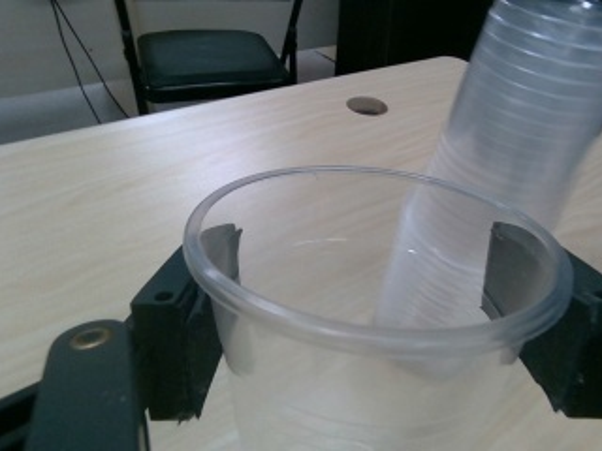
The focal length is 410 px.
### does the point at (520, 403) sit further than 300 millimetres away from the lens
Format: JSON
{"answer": false}

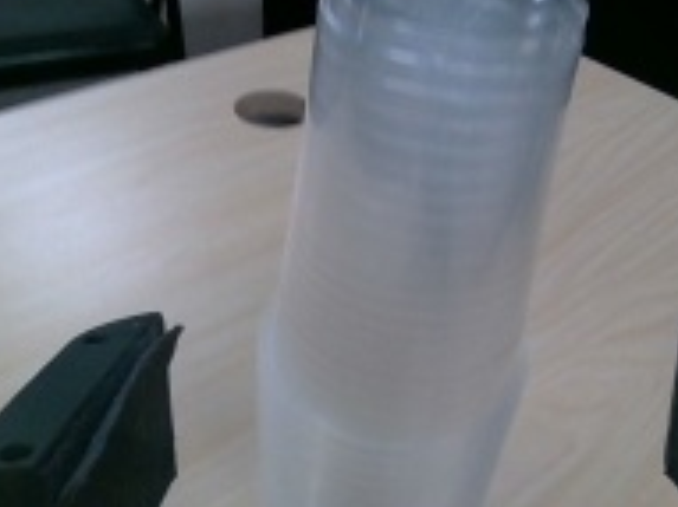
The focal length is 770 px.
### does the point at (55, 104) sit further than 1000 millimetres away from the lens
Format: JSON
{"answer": false}

